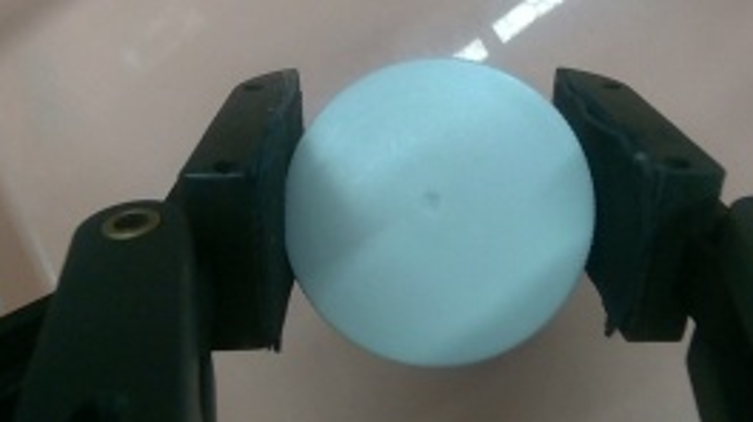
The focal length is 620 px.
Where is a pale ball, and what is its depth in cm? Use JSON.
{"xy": [437, 209], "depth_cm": 7.5}
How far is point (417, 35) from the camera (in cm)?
14.7
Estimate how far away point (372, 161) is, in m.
0.08
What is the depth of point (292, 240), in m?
0.08
